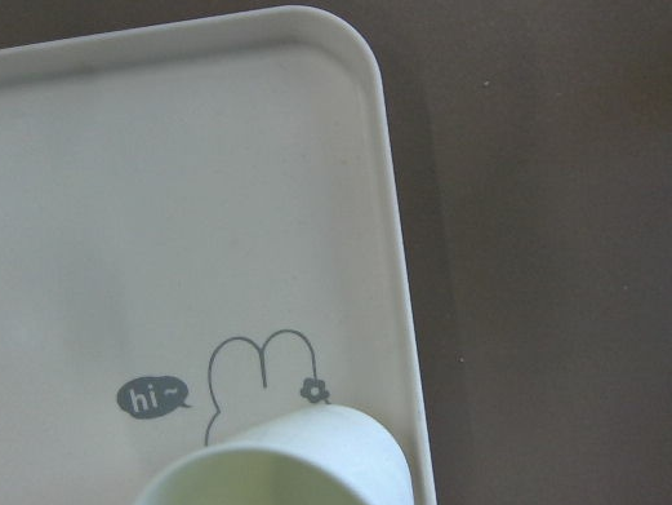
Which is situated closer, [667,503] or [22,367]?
[667,503]

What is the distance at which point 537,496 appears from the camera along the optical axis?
22.0cm

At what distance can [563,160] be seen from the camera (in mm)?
226

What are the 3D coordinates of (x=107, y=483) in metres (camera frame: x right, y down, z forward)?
(-0.089, 0.091, 0.237)

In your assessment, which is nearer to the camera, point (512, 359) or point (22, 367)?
point (512, 359)

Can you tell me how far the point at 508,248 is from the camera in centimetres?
22.6

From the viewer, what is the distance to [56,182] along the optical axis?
9.72 inches

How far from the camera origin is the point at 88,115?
24.7 centimetres

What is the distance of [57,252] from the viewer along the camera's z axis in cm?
24.5

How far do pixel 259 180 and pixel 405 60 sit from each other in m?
0.075

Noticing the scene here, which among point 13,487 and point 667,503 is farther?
point 13,487

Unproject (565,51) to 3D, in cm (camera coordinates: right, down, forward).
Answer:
(8.9, -7.8, 22.8)

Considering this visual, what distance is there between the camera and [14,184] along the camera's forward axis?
9.79 inches

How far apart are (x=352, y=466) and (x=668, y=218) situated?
0.483 ft

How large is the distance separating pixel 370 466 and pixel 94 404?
0.117 m

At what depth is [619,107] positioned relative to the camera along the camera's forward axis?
224mm

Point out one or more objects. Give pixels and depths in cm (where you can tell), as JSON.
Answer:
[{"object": "yellow cup", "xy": [275, 492]}, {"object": "tray", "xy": [133, 196], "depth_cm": 24.3}]

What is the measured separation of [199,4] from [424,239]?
13.4cm
